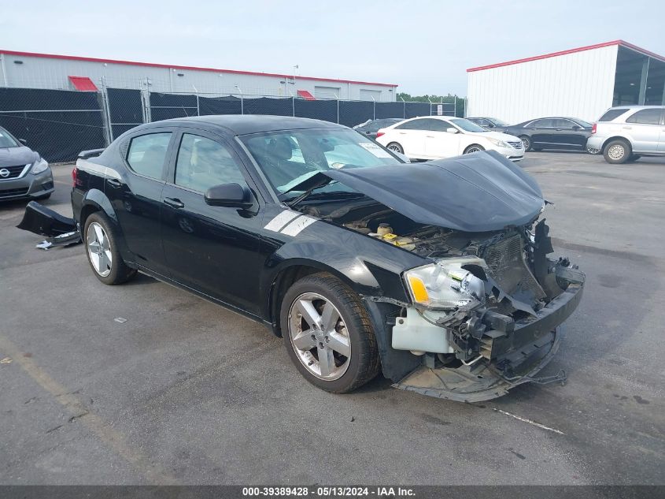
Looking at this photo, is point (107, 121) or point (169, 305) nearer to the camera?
point (169, 305)

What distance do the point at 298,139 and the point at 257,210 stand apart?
95 centimetres

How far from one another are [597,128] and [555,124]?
393 cm

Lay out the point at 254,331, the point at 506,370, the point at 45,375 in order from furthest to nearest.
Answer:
the point at 254,331 → the point at 45,375 → the point at 506,370

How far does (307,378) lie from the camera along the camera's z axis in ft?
11.7

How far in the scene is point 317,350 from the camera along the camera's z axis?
350 cm

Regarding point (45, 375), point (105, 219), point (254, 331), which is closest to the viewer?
point (45, 375)

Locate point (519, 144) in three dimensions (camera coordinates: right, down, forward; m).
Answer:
(5.78, -3.24, 16.55)

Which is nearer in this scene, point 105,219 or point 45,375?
point 45,375

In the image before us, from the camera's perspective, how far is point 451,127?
1588 cm

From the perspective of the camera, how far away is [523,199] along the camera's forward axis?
12.7 ft

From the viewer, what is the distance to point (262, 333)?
4406 mm

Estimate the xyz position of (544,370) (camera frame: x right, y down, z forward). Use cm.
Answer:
(148, 84, 373)

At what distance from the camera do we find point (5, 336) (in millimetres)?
4406

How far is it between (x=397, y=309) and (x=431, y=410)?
69 centimetres

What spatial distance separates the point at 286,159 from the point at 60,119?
15577mm

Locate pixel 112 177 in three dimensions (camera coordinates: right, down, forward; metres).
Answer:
(-2.10, -0.68, 5.10)

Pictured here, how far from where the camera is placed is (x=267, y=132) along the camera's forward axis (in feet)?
14.0

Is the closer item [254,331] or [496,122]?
[254,331]

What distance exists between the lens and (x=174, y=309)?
16.1 feet

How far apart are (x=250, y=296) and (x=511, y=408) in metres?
1.89

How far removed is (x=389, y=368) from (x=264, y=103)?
21.2 m

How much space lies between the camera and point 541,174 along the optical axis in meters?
14.6
